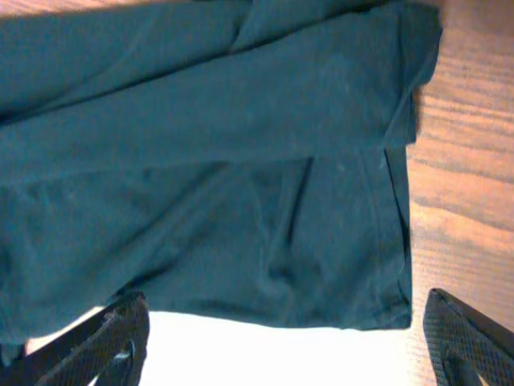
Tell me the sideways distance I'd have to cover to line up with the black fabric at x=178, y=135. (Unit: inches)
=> 3.1 left
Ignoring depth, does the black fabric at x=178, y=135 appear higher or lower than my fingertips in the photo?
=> higher
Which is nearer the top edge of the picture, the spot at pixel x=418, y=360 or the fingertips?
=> the fingertips
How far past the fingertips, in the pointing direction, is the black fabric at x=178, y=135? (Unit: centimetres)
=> 17.9
